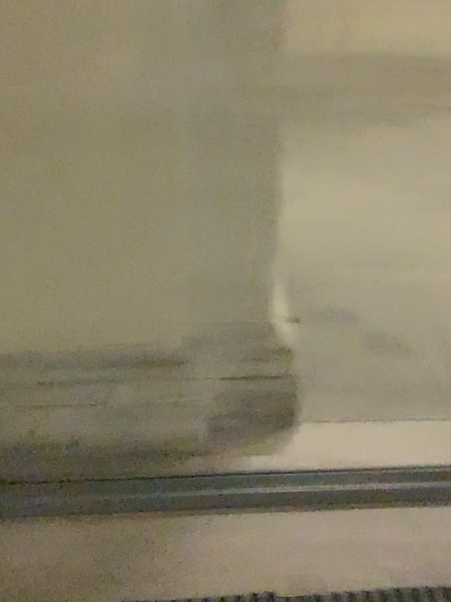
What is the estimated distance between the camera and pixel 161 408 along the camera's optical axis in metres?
2.29

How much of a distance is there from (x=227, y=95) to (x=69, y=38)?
365 millimetres

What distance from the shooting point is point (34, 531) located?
206 centimetres

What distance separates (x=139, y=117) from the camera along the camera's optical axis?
1977mm

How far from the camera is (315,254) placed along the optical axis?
325cm

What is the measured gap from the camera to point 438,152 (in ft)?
13.6

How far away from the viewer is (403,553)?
79.1 inches

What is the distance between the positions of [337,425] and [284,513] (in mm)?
372

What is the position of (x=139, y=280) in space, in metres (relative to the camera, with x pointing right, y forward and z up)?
(-0.20, 2.17, 0.05)

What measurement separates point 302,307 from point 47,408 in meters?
0.98

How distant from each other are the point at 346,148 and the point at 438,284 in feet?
4.24

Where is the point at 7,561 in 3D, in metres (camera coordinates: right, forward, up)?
(-0.44, 1.99, -0.52)

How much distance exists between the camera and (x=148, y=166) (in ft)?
6.68

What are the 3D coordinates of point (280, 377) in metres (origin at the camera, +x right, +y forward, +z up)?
(0.14, 2.39, -0.19)

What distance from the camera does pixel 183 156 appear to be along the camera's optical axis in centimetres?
205

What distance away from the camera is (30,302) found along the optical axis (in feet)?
7.15
